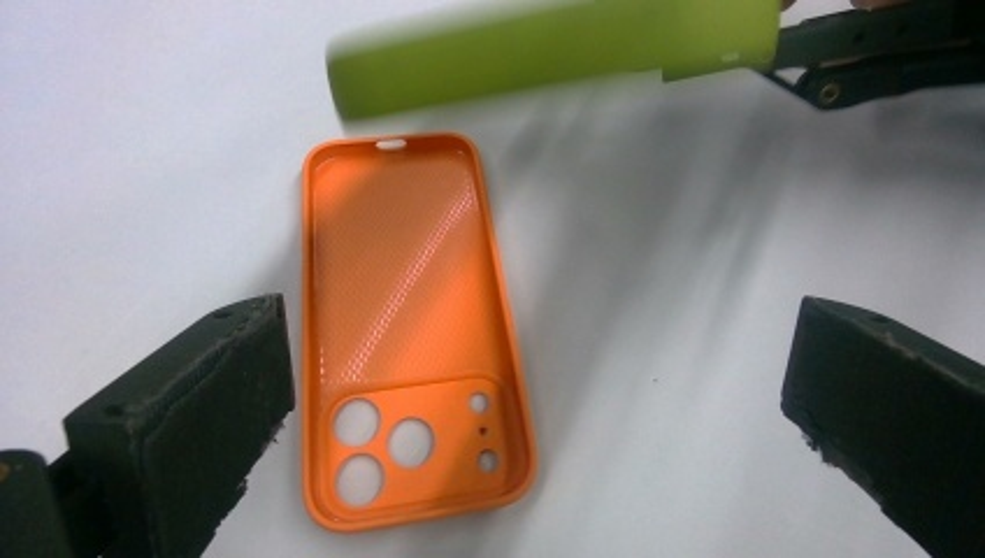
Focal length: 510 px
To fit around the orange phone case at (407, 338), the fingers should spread 7.7 cm.
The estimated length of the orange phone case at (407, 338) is 15.5 cm.
